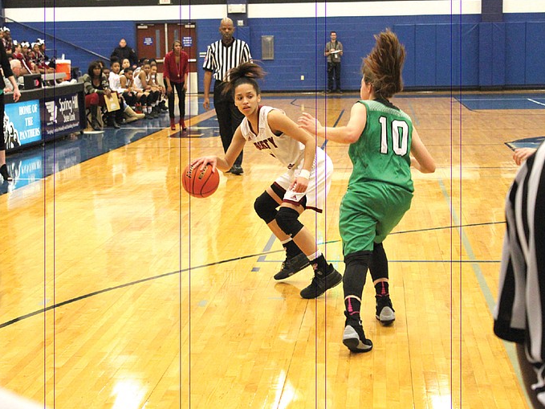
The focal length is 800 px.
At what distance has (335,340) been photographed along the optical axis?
3618mm

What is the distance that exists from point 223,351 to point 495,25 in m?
19.3

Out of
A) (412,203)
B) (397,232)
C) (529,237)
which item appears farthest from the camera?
(412,203)

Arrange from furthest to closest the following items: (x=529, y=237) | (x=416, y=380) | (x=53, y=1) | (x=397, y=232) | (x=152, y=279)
1. (x=53, y=1)
2. (x=397, y=232)
3. (x=152, y=279)
4. (x=416, y=380)
5. (x=529, y=237)

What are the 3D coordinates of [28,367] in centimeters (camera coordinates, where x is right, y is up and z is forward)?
(-101, -67, 330)

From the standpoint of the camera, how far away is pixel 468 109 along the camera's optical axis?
16.1 meters

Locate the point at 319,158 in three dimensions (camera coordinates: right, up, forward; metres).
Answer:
(0.26, 0.25, 4.38)

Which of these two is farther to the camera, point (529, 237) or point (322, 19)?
point (322, 19)

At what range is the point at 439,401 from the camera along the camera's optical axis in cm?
293

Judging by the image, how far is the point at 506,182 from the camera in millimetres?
7765

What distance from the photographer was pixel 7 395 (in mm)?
597

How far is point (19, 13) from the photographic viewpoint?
2190 cm

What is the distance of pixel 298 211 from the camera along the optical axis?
423 cm

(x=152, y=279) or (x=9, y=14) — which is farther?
(x=9, y=14)

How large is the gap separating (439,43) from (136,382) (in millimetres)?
18940

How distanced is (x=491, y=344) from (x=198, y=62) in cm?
1901

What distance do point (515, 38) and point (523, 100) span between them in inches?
146

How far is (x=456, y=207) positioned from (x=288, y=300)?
9.32ft

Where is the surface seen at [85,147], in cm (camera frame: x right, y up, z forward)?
(-255, 78, 1091)

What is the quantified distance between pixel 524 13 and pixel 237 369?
19964mm

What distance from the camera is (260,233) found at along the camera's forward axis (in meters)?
5.80

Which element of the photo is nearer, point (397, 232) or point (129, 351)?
point (129, 351)

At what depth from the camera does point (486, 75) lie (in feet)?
70.3
